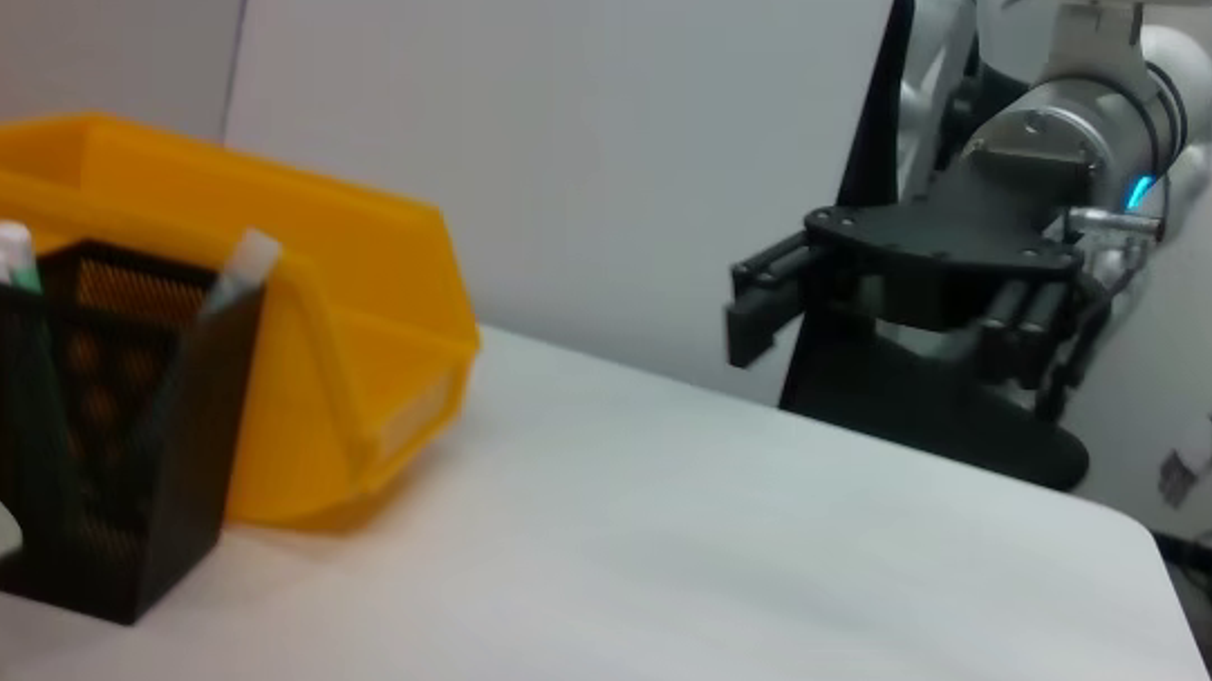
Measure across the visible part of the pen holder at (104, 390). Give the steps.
Real size: about 12.8 cm
Edge pixels: (62, 605), (126, 252)
Apparent size = sqrt((126 - 62)^2 + (605 - 252)^2) = 359 px
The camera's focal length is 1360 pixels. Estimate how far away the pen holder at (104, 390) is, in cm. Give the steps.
Distance from the camera = focal length * real size / apparent size = 1360 * 12.8 / 359 = 48.5 cm
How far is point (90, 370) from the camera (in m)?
0.445
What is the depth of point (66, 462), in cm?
45.3
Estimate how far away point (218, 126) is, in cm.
90.0
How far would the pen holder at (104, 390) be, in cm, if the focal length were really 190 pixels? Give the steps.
Distance from the camera = focal length * real size / apparent size = 190 * 12.8 / 359 = 6.8 cm
